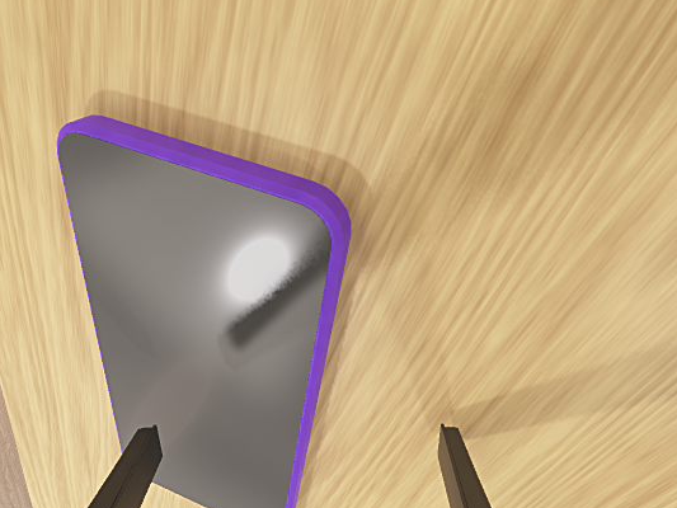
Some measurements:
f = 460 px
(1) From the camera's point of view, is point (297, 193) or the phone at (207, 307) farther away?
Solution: the phone at (207, 307)
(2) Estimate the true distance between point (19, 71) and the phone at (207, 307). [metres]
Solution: 0.07 metres
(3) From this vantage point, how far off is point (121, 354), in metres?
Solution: 0.14 metres
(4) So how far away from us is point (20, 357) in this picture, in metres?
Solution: 0.18 metres
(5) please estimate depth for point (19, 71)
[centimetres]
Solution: 11 centimetres
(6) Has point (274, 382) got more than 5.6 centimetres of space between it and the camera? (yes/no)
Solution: yes
